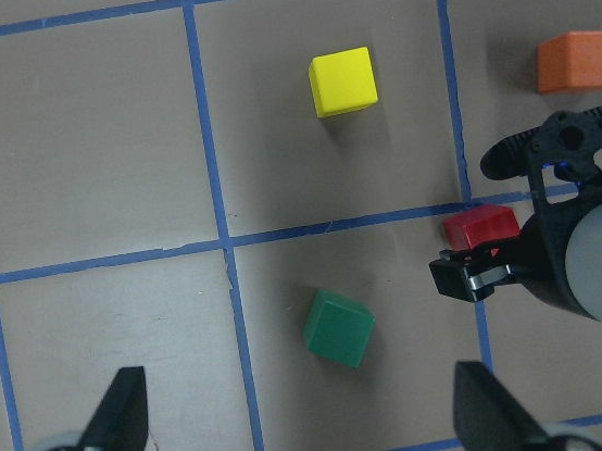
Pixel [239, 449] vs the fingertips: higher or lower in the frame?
Pixel [239, 449] is lower in the frame.
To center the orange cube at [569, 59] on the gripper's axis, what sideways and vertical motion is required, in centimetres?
Go 26.4 cm to the right and 14.6 cm up.
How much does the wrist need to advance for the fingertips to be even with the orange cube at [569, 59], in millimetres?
That'd be 299 mm.
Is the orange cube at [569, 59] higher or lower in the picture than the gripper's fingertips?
In the picture, the orange cube at [569, 59] appears higher than the gripper's fingertips.
